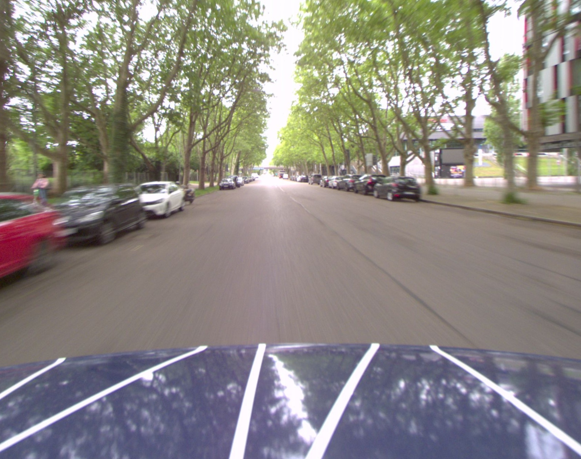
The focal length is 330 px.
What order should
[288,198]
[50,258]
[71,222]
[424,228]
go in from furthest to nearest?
[288,198] > [424,228] > [71,222] > [50,258]

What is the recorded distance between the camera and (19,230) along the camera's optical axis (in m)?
5.14

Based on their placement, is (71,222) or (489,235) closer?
(71,222)

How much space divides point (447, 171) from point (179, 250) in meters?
73.2

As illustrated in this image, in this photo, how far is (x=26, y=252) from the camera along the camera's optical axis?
518 centimetres

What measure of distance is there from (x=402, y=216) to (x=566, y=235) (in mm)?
5198

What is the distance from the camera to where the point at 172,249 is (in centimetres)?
786

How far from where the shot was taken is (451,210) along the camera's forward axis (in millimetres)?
17746

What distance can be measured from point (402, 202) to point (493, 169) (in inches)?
2764

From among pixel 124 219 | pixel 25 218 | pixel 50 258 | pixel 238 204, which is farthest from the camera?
pixel 238 204

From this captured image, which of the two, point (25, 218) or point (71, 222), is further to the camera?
point (71, 222)

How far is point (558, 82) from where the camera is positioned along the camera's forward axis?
2958 cm

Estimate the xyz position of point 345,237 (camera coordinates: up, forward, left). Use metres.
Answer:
(-0.16, 9.61, -1.47)

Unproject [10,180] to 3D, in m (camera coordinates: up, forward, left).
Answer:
(1.29, 8.29, 7.57)

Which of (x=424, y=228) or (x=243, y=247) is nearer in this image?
(x=243, y=247)

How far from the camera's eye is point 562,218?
13.1 m

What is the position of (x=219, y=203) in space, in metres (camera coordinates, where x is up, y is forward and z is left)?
(1.60, 20.03, 4.39)

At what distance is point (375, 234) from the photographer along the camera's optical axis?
33.3ft

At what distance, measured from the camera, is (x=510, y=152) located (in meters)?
15.6

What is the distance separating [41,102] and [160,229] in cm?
1896

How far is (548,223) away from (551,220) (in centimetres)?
57

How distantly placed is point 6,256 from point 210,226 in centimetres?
662

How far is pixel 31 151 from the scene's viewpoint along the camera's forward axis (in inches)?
733
